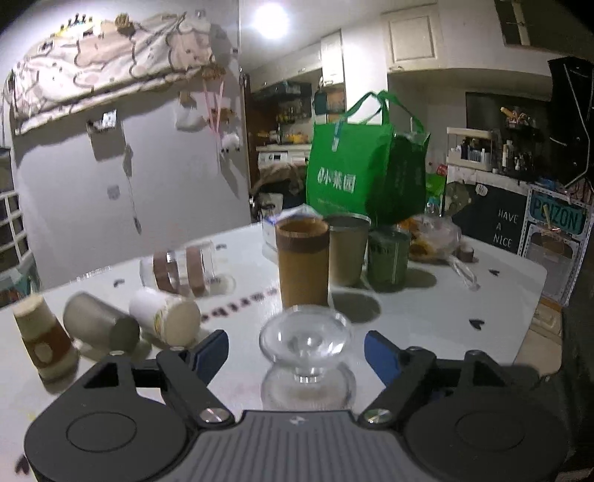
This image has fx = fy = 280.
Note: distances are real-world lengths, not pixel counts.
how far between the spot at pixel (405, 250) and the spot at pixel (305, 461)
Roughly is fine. 0.42 m
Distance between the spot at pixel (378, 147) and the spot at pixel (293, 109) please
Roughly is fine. 3.17 m
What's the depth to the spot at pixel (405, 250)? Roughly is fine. 0.42 m
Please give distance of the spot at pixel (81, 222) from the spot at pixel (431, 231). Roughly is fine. 1.31 m
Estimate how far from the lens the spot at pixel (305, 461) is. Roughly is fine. 0.05 m
